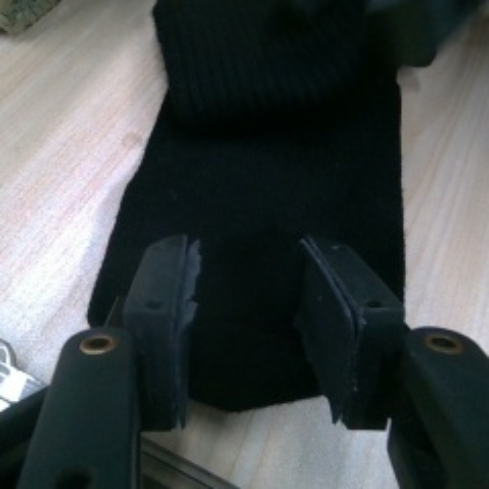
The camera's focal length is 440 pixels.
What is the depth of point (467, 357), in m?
0.06
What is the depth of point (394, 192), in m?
0.13
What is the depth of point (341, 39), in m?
0.16
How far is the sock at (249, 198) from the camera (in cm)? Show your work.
True span ≈ 7.1 cm
Edges: (137, 173), (402, 232)
Apparent span = sqrt((402 - 137)^2 + (232 - 173)^2) = 271 px
Distance = focal length * true span / apparent span = 440 * 7.1 / 271 = 11.5 cm
